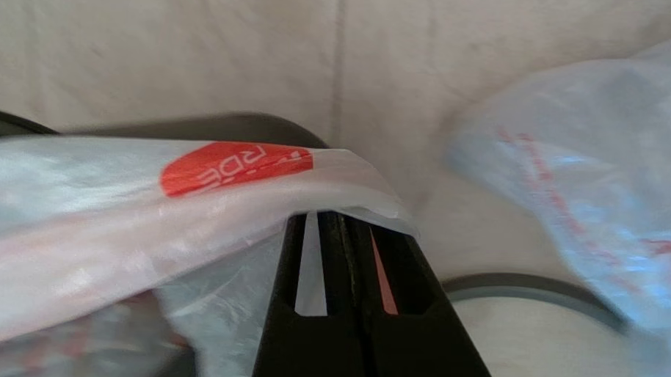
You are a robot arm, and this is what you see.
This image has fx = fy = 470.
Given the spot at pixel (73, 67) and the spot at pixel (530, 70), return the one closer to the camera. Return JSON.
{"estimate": "spot at pixel (530, 70)"}
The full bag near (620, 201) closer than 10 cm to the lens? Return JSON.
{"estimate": false}
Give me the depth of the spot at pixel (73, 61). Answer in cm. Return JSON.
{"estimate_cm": 41.3}
